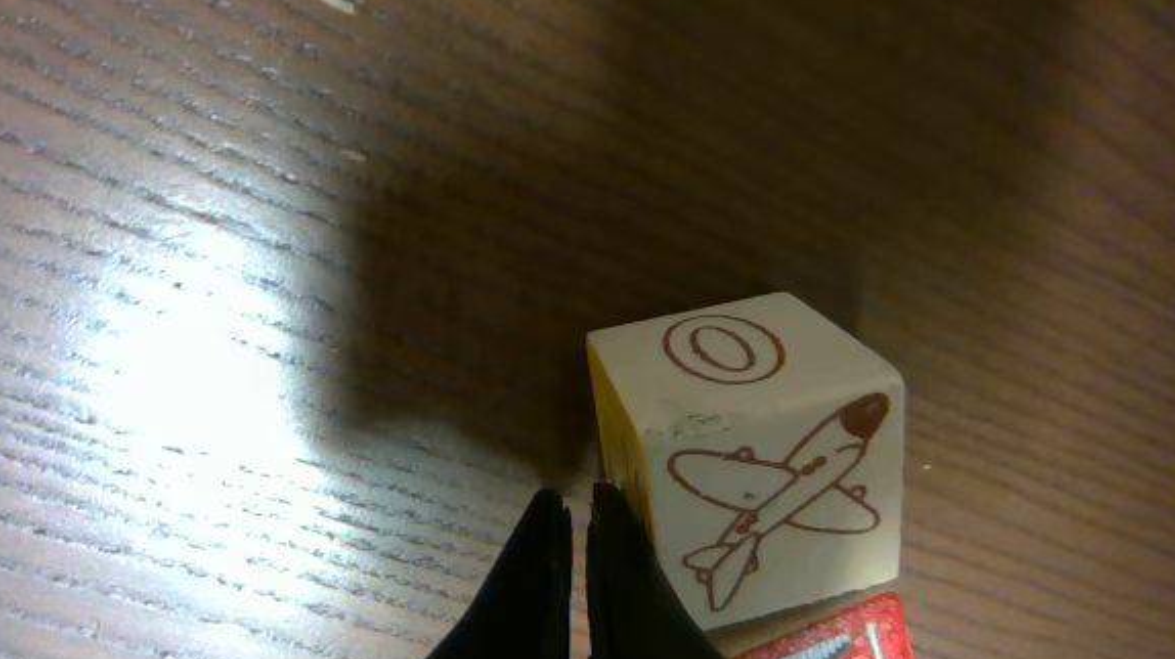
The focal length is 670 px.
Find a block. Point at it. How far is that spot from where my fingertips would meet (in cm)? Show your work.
Where the fingertips would meet: pixel (563, 544), depth ≈ 9.5 cm
Block: pixel (746, 398), depth ≈ 7.6 cm
Ahead = object depth − fingertip depth = 7.6 − 9.5 = -1.9 cm
Right of the fingertips ≈ 2.1 cm
Down from the fingertips ≈ -2.4 cm
Total distance = √(ahead² + right² + down²) = √((-1.9)² + 2.1² + (-2.4)²) = 3.7 cm
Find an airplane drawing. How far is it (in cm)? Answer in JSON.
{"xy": [791, 494], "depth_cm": 7.8}
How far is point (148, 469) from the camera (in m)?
0.092
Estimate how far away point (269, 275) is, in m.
0.086
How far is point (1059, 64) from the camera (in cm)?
9.6
